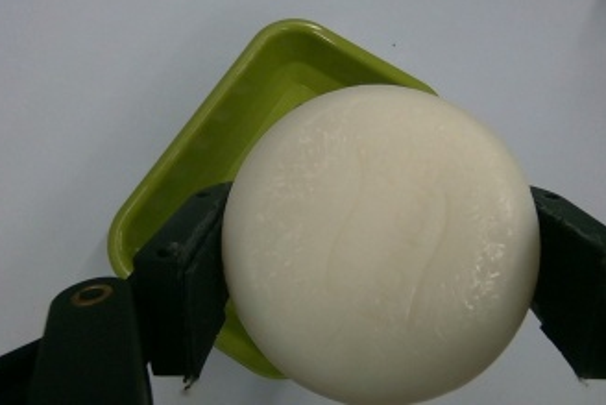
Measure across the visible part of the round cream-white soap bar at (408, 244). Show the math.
Real span ≈ 6.0 cm
Edge pixels: (224, 244), (538, 244)
Span in the image = 538 - 224 = 314 px
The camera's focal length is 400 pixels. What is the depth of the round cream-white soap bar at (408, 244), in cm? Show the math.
Distance = focal length · real span / span in the image = 400 · 6.0 / 314 = 7.6 cm
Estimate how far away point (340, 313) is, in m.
0.072
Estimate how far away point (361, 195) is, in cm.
7.6
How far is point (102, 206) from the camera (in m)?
0.189
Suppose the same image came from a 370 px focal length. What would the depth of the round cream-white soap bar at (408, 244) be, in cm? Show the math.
Distance = focal length · real span / span in the image = 370 · 6.0 / 314 = 7.1 cm
